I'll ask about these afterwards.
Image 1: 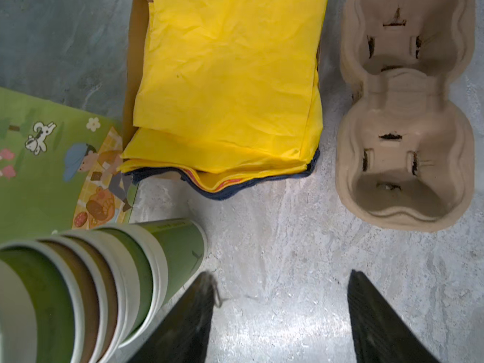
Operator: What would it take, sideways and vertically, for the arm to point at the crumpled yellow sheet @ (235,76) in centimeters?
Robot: 4.7 centimetres left and 3.5 centimetres up.
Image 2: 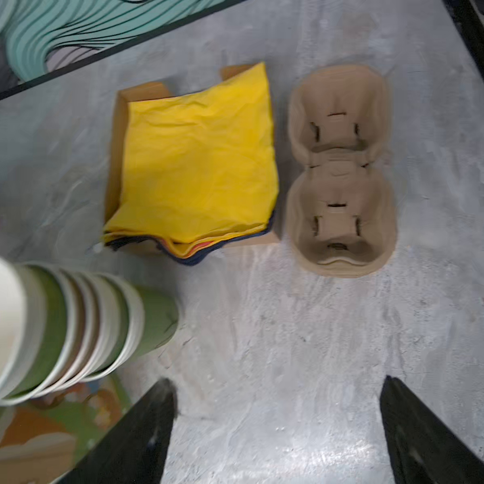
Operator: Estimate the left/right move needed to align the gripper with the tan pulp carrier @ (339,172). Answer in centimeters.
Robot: 7.1 centimetres right.
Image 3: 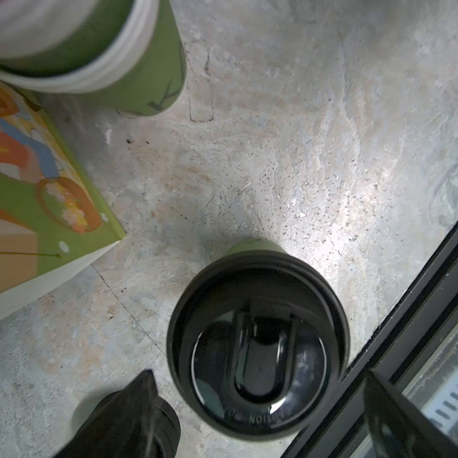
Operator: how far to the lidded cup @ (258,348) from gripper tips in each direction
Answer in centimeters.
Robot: 0.0 centimetres left, 0.4 centimetres up and 0.9 centimetres forward.
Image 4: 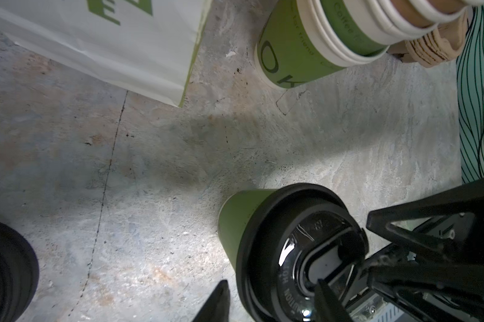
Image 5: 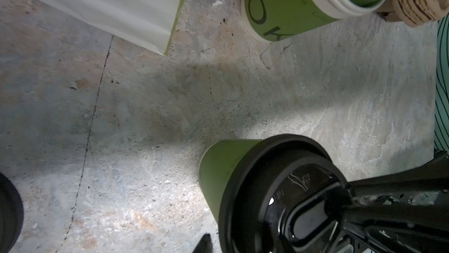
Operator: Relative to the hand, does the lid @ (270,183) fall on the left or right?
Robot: Right.
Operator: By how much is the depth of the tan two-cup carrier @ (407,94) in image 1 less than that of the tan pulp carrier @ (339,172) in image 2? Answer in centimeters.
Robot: 9.5 centimetres.
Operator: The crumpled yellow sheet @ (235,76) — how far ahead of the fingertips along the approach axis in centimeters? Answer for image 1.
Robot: 20.6 centimetres.
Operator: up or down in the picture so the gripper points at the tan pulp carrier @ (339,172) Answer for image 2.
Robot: Up.
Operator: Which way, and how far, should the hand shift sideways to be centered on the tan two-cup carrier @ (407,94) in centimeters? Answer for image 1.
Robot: 10.8 centimetres right.
